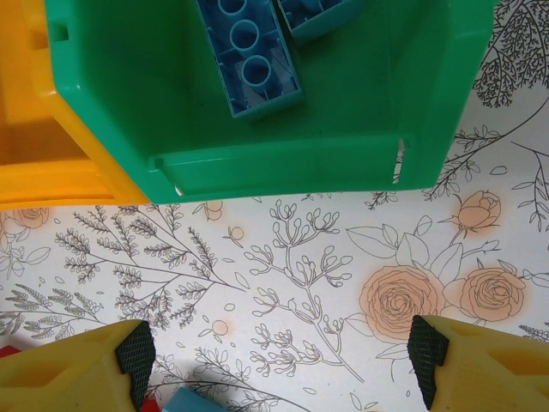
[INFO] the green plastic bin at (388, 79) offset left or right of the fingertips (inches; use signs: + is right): 2.0
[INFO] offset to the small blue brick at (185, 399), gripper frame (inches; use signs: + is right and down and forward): [-2.0, 4.0, 2.0]
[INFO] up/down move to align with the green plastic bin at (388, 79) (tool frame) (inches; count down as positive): -2.3
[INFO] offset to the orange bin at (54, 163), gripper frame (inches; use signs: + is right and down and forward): [-3.9, -1.0, 2.8]
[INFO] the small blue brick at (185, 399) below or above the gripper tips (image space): below
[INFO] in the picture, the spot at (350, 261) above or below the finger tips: above
